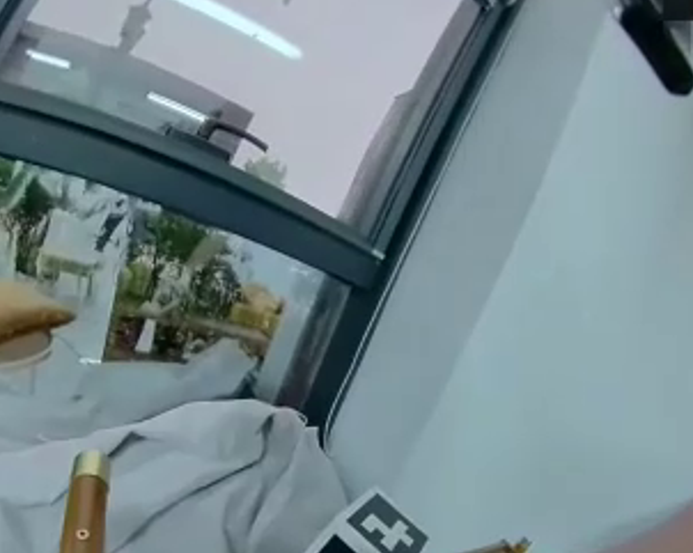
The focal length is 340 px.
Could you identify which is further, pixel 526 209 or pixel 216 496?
pixel 526 209

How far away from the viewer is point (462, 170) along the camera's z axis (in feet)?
2.443

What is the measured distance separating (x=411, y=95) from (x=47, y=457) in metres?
1.049

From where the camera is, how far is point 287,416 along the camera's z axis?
587mm

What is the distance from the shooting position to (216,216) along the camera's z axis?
600mm

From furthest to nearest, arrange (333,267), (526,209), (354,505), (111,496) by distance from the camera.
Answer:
(333,267), (526,209), (111,496), (354,505)

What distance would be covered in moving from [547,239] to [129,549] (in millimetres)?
893

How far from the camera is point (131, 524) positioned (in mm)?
386

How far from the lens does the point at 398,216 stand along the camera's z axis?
2.573 ft

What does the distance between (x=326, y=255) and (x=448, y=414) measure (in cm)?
40.1

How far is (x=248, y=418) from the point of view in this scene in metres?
0.595

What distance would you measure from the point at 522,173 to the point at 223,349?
31.97 inches

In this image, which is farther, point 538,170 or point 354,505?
point 538,170

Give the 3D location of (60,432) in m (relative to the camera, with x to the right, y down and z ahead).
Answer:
(-0.603, 0.272, 0.558)

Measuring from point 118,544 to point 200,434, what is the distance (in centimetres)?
24.6

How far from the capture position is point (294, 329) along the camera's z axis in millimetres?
981

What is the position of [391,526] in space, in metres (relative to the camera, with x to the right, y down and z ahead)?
(0.029, 0.163, 0.186)

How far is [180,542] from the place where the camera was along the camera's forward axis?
1.285 ft

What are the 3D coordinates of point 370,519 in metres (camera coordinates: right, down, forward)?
(0.014, 0.155, 0.185)

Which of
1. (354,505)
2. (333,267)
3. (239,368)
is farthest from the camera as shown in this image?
(239,368)

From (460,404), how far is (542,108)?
614 millimetres

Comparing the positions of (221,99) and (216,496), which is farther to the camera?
(221,99)

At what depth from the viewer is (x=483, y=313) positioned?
1.918ft
